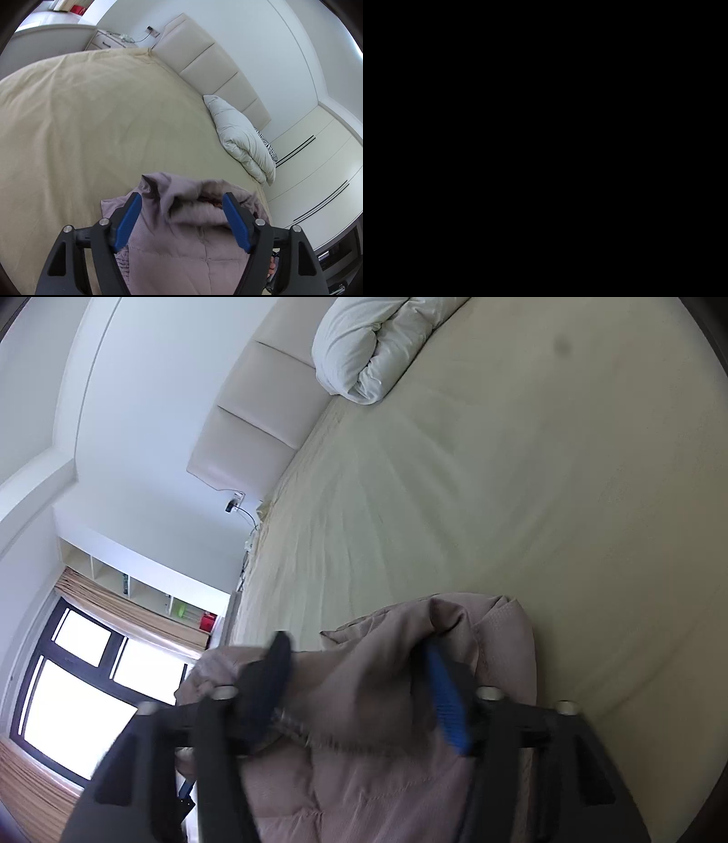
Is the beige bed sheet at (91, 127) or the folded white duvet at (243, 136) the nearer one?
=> The beige bed sheet.
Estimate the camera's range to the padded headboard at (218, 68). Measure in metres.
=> About 1.24 metres.
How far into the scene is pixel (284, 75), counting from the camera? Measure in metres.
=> About 1.25 metres.
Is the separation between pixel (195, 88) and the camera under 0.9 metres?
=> No.
